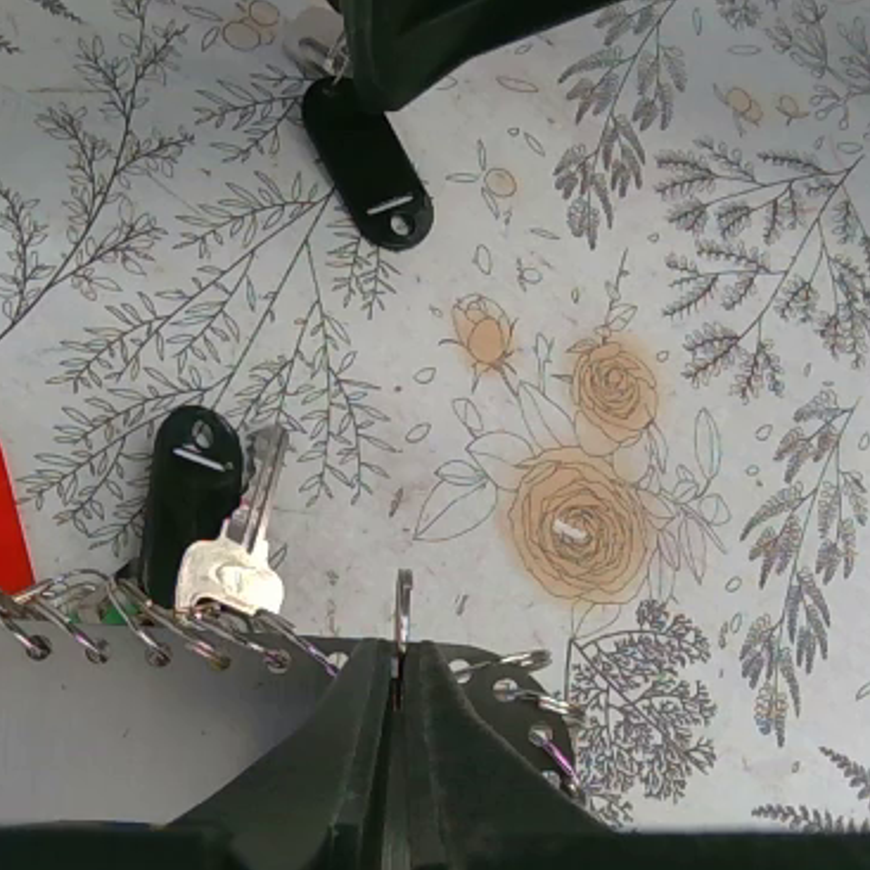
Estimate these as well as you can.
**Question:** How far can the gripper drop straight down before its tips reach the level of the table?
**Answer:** I'd estimate 54 mm.

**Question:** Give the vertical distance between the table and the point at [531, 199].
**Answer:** Its height is 0 mm.

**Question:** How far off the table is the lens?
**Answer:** It's 196 mm up.

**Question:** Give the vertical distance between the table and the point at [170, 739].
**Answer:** It's 39 mm up.

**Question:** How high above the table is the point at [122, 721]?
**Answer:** It's 39 mm up.

